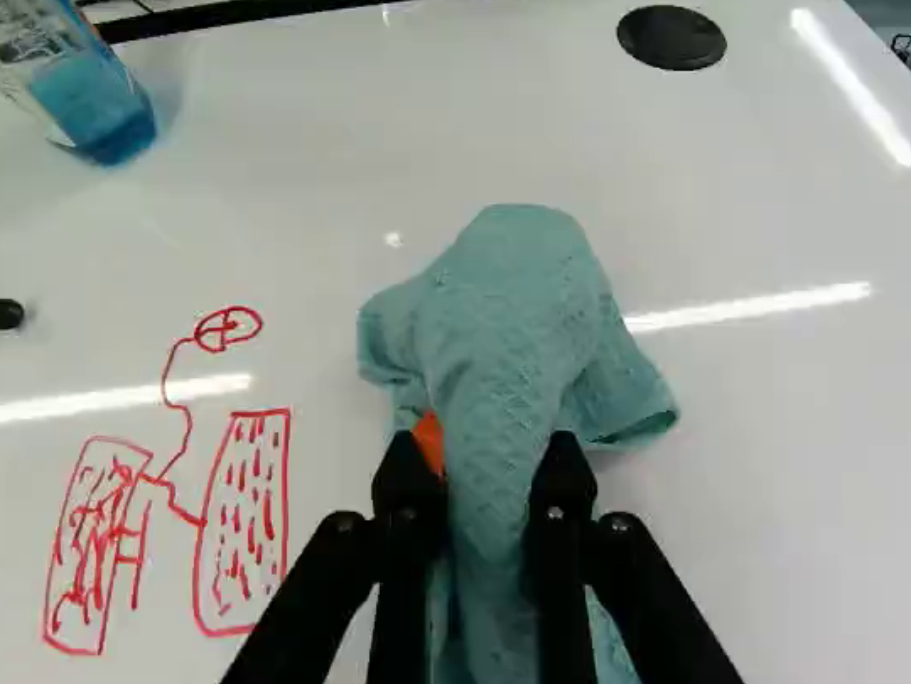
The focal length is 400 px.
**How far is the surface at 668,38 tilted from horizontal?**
around 1°

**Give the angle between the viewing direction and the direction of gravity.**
around 25°

